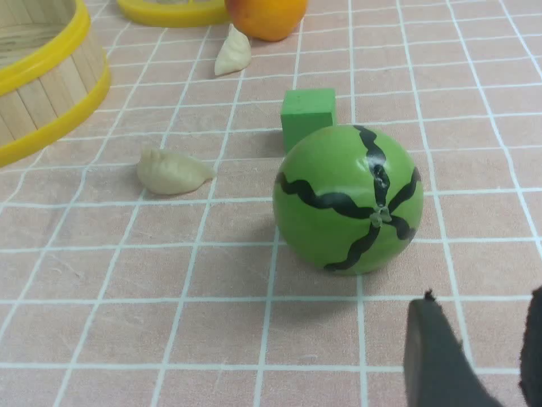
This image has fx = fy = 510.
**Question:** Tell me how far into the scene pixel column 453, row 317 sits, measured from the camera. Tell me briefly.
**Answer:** Around 25.2 cm.

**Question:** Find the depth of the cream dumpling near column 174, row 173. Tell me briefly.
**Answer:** It's about 34.4 cm away.

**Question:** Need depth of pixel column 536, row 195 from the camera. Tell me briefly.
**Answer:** About 30.7 cm from the camera.

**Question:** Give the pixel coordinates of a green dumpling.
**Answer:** I can't answer that: there isn't a green dumpling in the photo.

